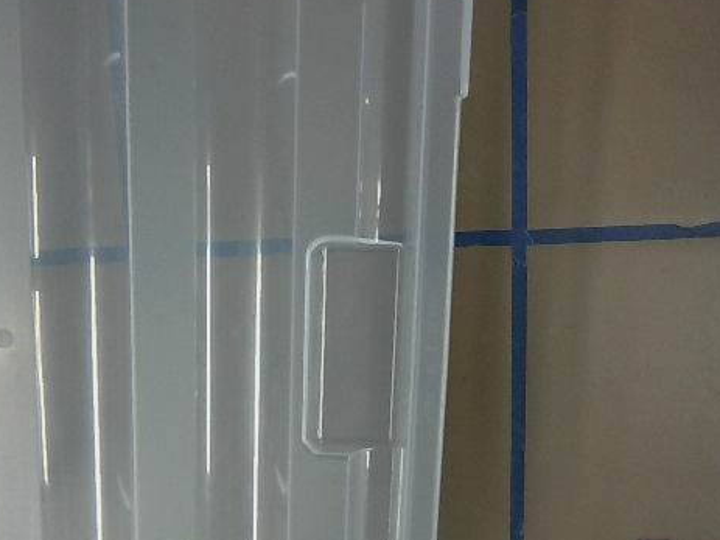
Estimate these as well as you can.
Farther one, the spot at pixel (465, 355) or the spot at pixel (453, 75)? spot at pixel (465, 355)
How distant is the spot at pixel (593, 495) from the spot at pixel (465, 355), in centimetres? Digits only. 13.6
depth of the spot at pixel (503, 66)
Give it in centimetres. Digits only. 45.4
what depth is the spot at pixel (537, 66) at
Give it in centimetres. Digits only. 45.5
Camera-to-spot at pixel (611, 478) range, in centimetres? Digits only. 49.3
